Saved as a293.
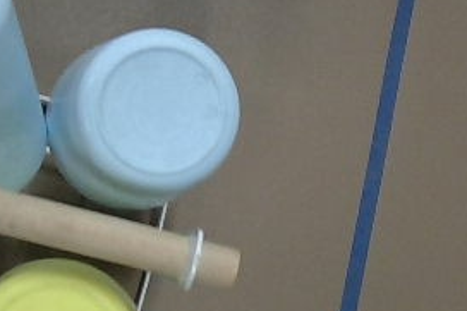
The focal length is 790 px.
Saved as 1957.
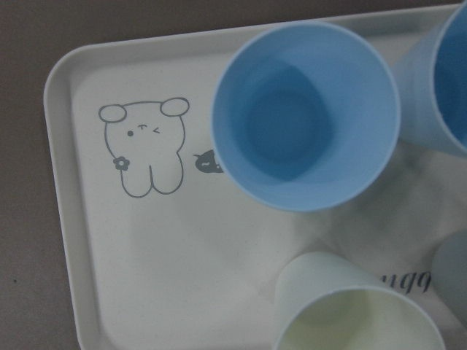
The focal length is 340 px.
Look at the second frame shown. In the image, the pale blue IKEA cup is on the right.
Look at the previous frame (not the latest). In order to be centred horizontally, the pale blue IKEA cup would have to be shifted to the right.
